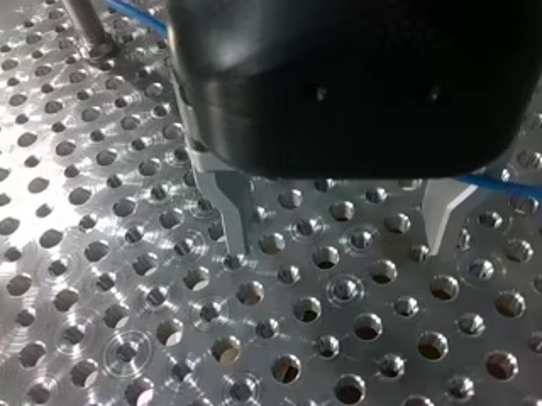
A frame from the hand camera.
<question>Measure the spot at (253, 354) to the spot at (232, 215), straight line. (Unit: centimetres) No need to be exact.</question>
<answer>5</answer>
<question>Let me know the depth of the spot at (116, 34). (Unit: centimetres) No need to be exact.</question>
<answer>27</answer>
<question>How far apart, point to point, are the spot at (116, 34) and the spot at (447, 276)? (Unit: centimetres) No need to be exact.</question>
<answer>20</answer>
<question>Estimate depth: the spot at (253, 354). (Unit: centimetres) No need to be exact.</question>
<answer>16</answer>
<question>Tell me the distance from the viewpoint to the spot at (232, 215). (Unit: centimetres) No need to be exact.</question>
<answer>15</answer>
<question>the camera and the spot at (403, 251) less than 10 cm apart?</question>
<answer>no</answer>
